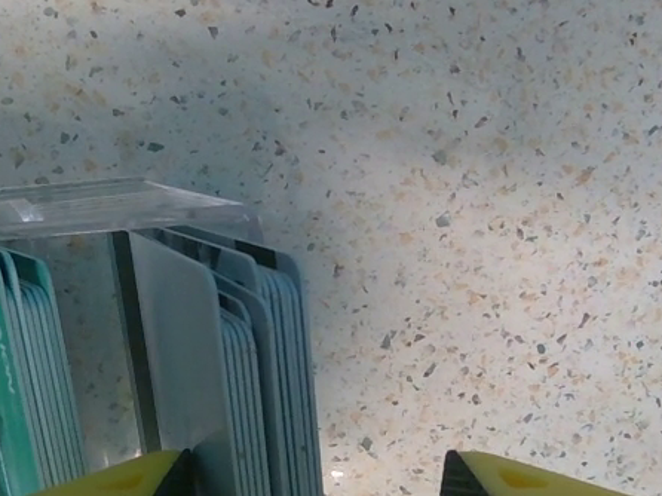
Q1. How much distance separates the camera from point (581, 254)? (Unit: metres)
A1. 0.171 m

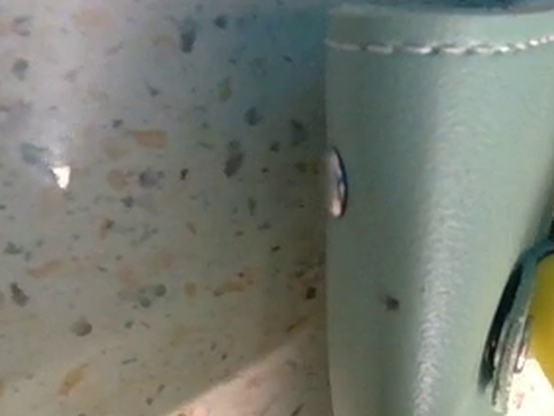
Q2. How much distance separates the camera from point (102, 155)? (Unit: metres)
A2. 0.081 m

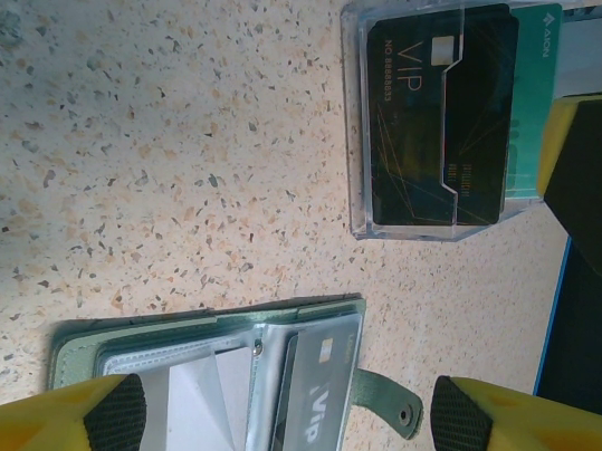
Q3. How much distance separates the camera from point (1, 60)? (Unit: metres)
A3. 0.103 m

